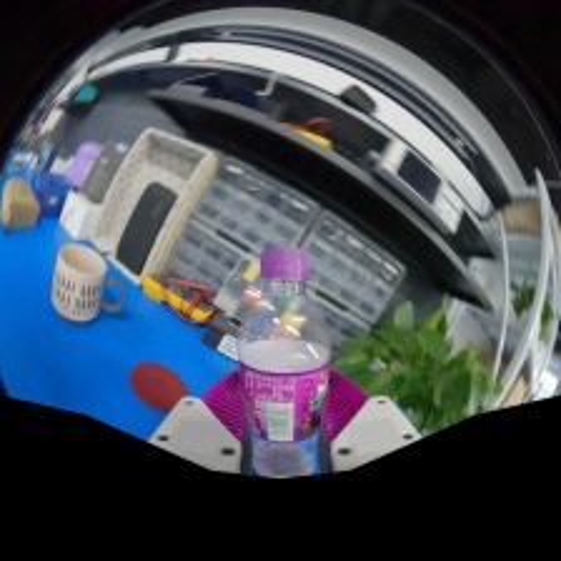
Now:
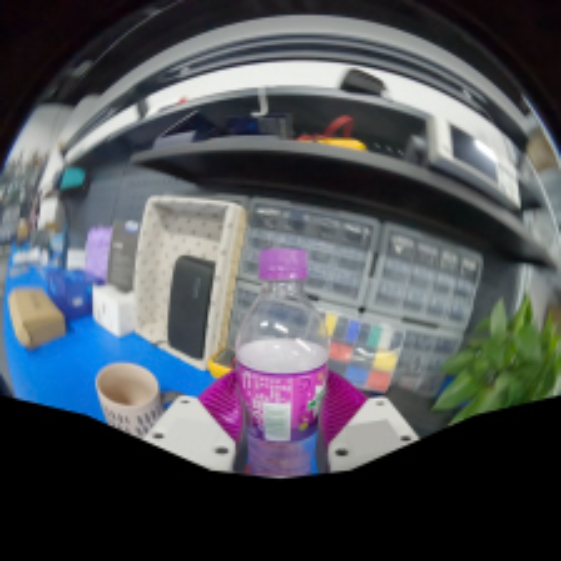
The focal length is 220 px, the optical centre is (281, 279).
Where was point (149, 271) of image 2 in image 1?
[120, 189]
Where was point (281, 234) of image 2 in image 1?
[238, 190]
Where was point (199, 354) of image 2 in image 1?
[138, 269]
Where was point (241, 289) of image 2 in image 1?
[190, 225]
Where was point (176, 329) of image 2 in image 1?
[126, 244]
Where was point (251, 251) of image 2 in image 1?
[209, 197]
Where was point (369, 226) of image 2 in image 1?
[310, 207]
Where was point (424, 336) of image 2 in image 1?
[332, 314]
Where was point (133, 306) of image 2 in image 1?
[97, 216]
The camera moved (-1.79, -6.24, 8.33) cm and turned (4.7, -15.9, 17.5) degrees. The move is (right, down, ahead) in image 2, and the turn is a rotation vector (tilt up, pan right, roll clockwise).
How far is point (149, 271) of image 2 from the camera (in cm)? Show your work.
In image 1: (120, 189)
Lens distortion: too large to triangulate
Estimated depth ~ 48.3 cm
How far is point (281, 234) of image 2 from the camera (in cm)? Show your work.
In image 1: (238, 190)
Lens distortion: too large to triangulate
Estimated depth ~ 44.9 cm
